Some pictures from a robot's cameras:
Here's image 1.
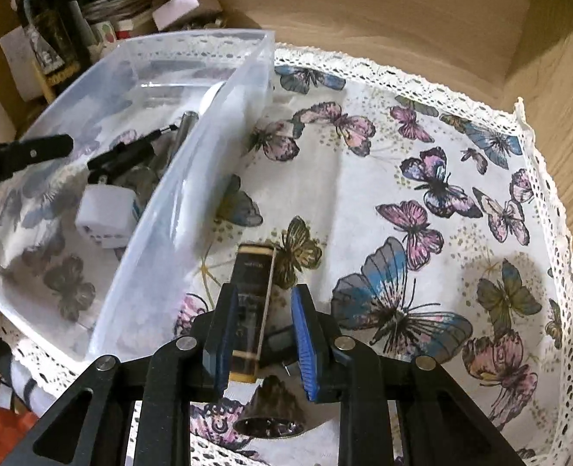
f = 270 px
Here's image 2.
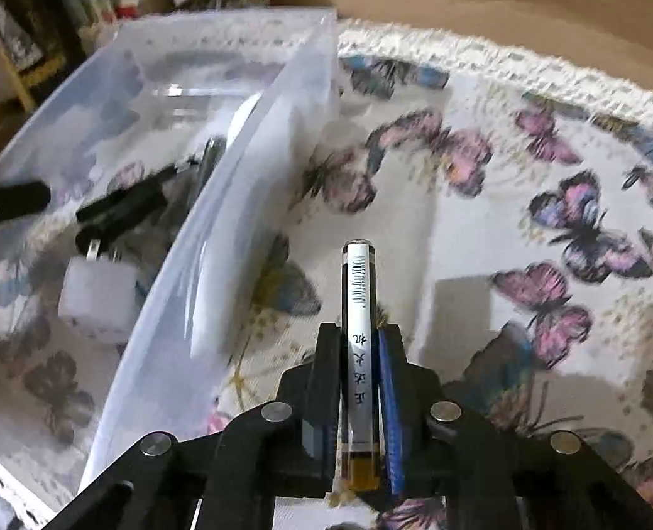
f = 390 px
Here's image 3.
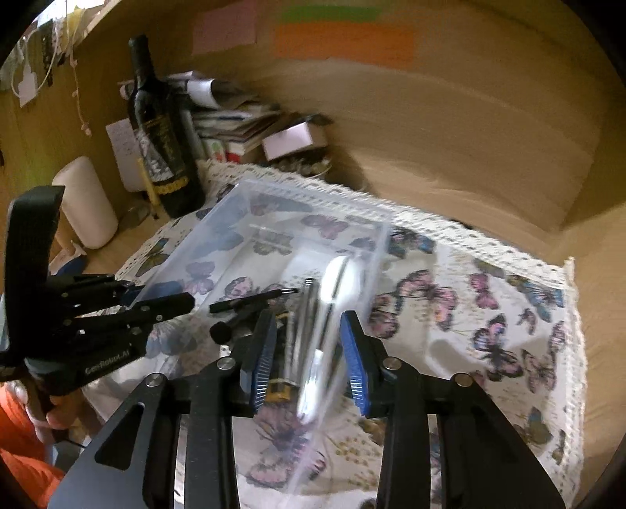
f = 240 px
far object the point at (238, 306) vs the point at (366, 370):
The point at (238, 306).
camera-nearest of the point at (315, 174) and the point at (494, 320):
The point at (494, 320).
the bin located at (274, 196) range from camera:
24 centimeters.
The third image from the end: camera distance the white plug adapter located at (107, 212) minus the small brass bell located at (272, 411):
4 centimeters.
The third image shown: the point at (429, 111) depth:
25 centimeters.
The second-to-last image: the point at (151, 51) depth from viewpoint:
23 centimeters.
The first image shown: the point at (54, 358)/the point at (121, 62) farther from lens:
The point at (121, 62).
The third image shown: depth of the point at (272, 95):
32 centimeters.
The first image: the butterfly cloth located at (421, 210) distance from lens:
18 centimeters.
